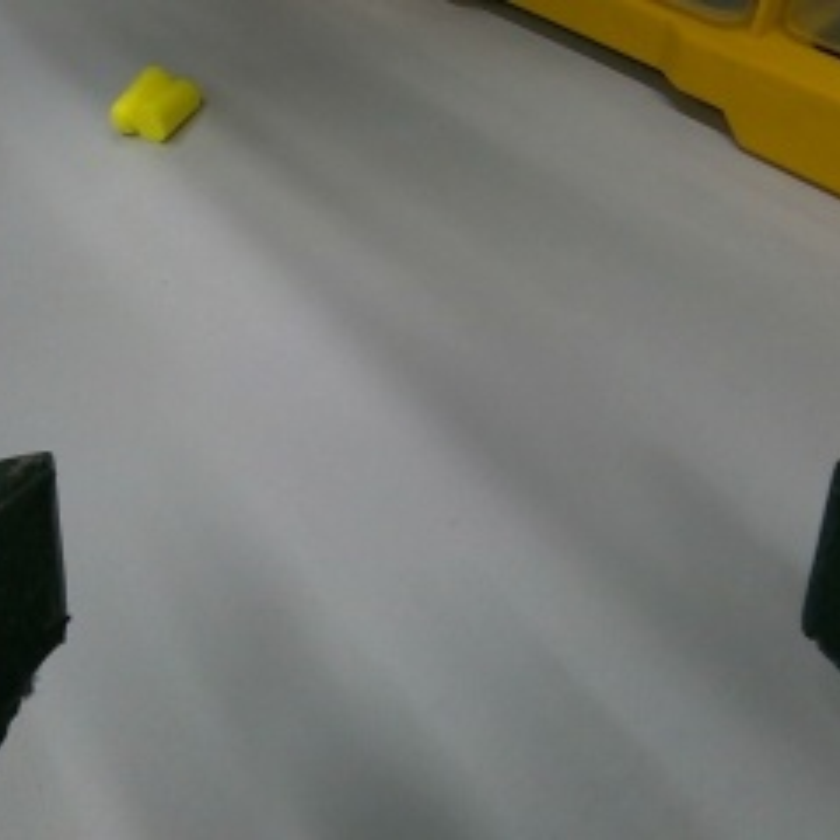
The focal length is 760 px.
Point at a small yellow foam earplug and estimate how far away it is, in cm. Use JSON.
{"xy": [159, 103], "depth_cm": 24.3}
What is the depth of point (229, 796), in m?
0.128
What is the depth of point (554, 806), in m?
0.120
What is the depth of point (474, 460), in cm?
16.0
